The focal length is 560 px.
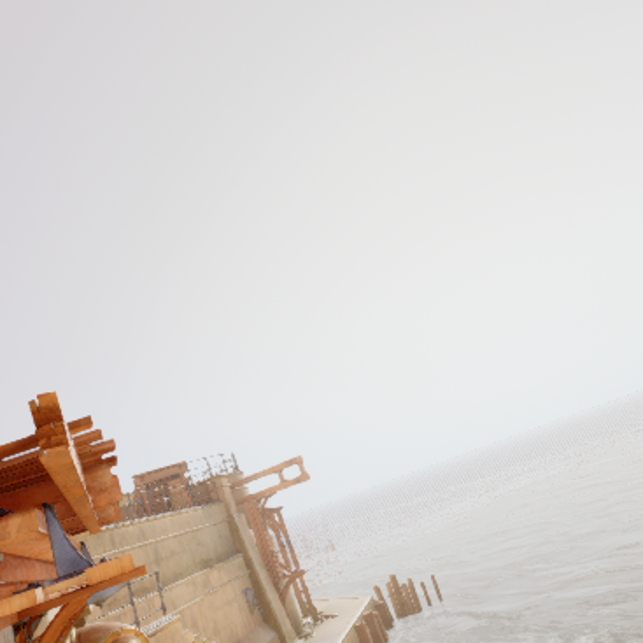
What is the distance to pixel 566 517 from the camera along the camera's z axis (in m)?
47.0

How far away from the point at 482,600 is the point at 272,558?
13212 mm

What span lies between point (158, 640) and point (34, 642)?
780 cm

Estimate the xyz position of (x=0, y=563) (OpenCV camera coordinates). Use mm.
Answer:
(-1898, 1427, 3044)

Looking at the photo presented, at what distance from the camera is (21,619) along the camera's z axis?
3.17 m

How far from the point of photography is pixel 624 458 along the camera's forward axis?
248ft

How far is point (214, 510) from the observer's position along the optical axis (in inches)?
874

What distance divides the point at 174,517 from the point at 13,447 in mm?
17816

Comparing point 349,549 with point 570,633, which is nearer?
point 570,633

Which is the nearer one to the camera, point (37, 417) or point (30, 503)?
point (37, 417)

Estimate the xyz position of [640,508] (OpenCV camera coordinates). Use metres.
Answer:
(20.08, 12.25, 40.88)

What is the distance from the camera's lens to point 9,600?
90.0 inches

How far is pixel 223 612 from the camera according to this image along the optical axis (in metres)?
19.2

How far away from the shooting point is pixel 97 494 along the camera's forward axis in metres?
4.56

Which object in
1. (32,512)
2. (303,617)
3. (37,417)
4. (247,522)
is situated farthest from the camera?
(303,617)

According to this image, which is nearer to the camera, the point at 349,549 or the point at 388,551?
the point at 388,551

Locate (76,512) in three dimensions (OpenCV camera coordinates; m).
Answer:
(-1.88, 1.45, 4.02)

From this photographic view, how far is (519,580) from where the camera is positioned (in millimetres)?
32255

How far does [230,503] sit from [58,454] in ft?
74.1

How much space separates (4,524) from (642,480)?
58.7 meters

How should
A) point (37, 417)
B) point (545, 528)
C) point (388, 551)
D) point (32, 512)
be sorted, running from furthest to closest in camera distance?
point (388, 551), point (545, 528), point (32, 512), point (37, 417)

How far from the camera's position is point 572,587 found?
91.5ft

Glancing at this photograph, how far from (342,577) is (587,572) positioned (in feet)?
102
